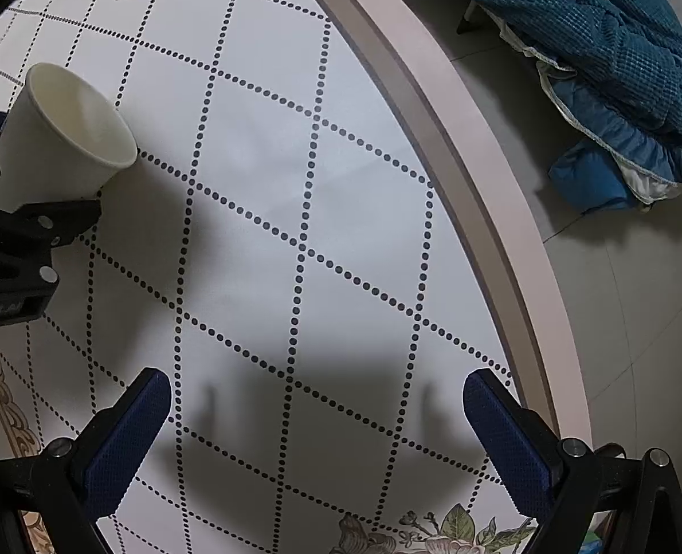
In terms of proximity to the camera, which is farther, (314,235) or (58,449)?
(314,235)

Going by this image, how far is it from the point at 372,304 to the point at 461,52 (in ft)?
3.119

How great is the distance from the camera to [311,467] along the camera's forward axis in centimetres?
18.4

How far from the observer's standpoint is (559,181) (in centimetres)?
72.2

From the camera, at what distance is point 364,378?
0.593 feet

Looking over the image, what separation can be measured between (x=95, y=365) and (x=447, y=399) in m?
0.210

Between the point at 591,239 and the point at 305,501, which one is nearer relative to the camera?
the point at 305,501

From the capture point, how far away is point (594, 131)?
0.551 meters

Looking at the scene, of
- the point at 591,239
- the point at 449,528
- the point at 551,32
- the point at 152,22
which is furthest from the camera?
the point at 591,239

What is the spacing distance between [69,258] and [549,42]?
828 mm

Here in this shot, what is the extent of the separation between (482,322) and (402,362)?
48 millimetres

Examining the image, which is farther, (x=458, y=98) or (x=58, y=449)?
(x=458, y=98)

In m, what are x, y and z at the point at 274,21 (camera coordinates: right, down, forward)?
(-0.036, -0.150, 0.167)

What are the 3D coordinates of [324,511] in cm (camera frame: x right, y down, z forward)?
(-0.8, 14.6, 18.7)

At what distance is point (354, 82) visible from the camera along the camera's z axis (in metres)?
0.170

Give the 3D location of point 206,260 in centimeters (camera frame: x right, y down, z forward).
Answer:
(-6.9, -0.8, 17.5)

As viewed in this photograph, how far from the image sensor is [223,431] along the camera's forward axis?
18.0 centimetres

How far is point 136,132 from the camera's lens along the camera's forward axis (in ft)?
0.554

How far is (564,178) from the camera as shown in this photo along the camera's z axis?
27.65 inches

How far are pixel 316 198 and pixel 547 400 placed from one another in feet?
0.589

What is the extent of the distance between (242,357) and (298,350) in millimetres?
30

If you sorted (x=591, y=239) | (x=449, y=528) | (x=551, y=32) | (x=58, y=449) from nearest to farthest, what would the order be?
(x=58, y=449)
(x=449, y=528)
(x=551, y=32)
(x=591, y=239)

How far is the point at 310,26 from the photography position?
0.167 metres
